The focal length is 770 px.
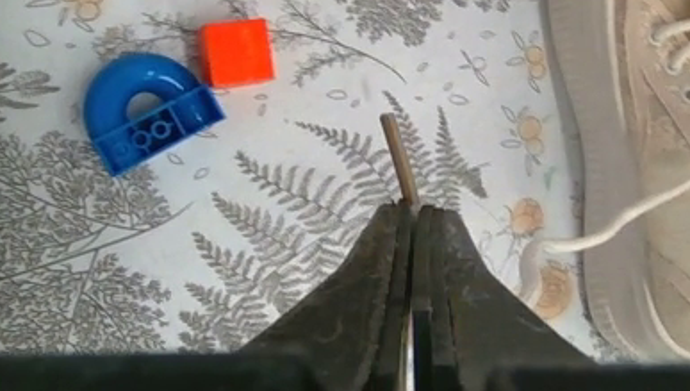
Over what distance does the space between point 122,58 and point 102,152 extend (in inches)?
1.54

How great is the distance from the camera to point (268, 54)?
0.308m

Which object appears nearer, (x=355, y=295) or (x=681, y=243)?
(x=355, y=295)

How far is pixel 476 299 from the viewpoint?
0.314ft

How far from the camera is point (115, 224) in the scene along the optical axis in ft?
1.049

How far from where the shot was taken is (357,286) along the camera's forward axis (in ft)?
0.333

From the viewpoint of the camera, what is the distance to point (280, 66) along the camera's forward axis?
0.335 m

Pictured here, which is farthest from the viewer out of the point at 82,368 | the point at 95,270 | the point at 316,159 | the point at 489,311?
the point at 316,159

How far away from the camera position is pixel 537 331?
8.6 centimetres

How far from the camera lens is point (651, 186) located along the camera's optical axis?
33.4 centimetres

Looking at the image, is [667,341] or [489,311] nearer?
[489,311]

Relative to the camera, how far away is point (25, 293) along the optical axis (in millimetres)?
312

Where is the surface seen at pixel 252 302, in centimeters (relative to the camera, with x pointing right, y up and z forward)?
(-3.8, -4.5, 33.8)

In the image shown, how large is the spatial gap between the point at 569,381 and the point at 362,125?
1.043 feet

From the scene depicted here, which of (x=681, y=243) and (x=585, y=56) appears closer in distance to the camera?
(x=681, y=243)

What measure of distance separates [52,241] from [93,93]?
0.060 metres

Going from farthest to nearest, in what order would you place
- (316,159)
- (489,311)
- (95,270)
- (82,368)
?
(316,159) > (95,270) > (489,311) > (82,368)

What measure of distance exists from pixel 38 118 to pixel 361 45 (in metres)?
0.136

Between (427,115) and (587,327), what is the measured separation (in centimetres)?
14.1

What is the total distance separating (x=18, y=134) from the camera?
30.7cm

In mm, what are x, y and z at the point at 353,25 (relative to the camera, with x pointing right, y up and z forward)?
(5, 77, 344)

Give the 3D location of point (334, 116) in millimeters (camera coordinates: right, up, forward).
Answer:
(-4, 35, 343)

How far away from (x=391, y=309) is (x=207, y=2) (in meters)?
0.257
